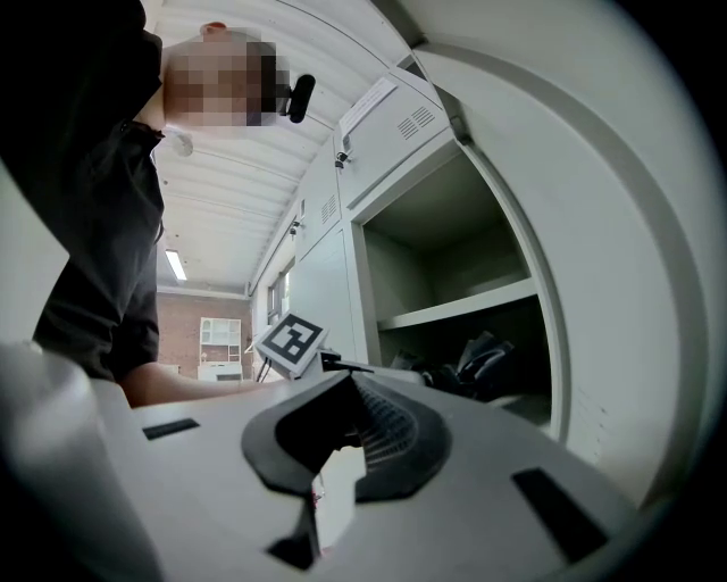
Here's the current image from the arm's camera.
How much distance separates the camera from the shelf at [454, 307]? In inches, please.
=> roughly 9 inches
